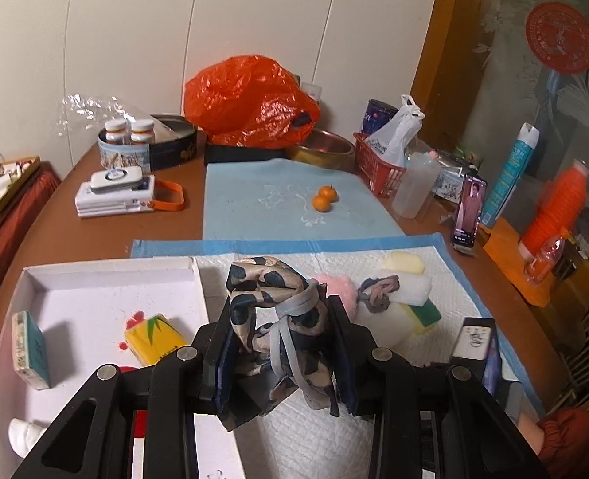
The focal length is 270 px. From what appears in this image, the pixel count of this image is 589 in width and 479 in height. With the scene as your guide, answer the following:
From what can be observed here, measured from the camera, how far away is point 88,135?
632mm

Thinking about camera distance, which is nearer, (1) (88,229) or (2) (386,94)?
(1) (88,229)

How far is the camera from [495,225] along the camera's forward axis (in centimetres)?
69.1

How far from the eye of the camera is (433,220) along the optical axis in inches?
24.67

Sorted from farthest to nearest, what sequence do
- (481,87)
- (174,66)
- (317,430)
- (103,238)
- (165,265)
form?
(481,87) > (174,66) > (103,238) > (165,265) > (317,430)

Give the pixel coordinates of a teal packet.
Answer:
(31,350)

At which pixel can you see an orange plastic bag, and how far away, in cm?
[248,102], 54.1 cm

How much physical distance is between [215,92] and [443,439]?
2.028ft

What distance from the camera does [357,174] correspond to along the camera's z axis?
0.718 metres

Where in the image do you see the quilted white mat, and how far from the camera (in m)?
[321, 450], 0.209 m

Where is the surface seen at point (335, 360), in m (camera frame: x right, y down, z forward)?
(0.014, 0.041, 0.086)

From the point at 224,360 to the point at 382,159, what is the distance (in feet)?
2.115

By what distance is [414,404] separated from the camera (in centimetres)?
5.6

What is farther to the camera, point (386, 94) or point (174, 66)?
point (386, 94)

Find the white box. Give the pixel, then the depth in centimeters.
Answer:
(109, 266), 28.0 centimeters

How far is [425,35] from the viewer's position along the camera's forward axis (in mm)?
702

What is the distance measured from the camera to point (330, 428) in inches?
9.06

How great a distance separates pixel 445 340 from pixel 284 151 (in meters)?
0.512

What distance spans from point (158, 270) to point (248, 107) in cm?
41.5

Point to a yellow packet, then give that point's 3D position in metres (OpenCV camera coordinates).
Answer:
(155, 339), at (-0.136, 0.099, 0.232)

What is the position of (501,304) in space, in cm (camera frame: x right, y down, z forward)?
(41.7, 13.1, 42.2)

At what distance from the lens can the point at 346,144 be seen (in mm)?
705

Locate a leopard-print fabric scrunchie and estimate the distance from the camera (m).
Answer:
(275, 299), 0.090 m
